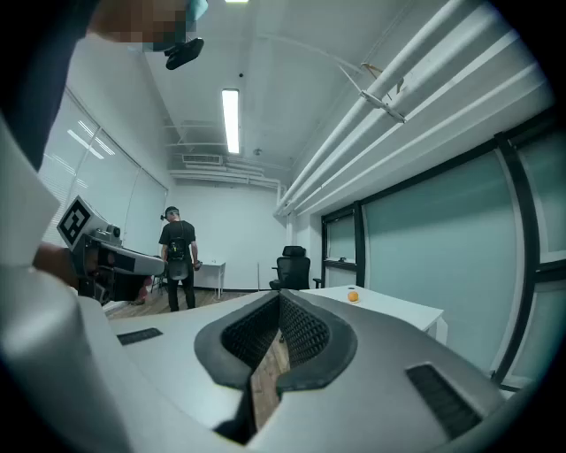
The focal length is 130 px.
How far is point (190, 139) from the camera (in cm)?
240.4
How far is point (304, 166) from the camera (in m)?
2.75
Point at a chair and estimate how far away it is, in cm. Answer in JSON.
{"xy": [292, 264], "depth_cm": 200.4}
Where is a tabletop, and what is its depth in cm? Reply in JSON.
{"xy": [393, 309], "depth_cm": 61.0}
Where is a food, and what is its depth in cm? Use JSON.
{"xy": [353, 296], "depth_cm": 82.8}
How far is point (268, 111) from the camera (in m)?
1.92
